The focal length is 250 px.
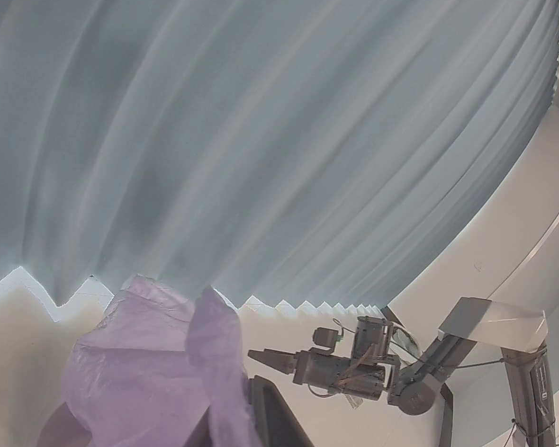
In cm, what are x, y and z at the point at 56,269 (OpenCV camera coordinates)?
(-44.8, 8.1, 36.5)

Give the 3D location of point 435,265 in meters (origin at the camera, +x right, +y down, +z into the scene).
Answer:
(1.447, 0.345, 2.073)

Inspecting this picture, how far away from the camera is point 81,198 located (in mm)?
322

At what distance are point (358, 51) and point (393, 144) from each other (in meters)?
0.355

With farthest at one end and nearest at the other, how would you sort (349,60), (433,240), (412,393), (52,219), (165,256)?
(433,240) → (165,256) → (349,60) → (52,219) → (412,393)

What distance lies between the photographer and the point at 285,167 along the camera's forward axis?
572mm

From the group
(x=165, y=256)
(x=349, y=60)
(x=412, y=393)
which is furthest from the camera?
(x=165, y=256)

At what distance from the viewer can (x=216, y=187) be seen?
598 mm

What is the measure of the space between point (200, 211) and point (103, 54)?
1.367 feet

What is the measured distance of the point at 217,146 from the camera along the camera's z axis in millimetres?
420

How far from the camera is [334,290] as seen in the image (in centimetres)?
130.9

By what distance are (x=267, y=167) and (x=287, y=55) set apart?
0.838 ft

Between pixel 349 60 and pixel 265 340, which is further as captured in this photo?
pixel 265 340

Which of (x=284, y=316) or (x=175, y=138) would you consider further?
(x=284, y=316)

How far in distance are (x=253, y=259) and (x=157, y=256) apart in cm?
35.8

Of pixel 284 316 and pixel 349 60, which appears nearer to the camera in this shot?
pixel 349 60

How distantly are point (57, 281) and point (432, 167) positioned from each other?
129.2 centimetres

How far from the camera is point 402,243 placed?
53.15 inches

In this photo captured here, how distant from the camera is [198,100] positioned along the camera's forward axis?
404 mm

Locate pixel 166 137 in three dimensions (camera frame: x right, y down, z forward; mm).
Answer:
(-208, -170, 426)

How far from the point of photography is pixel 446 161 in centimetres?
99.3

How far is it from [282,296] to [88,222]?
79.0cm

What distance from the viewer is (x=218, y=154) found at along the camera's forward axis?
42.5 centimetres
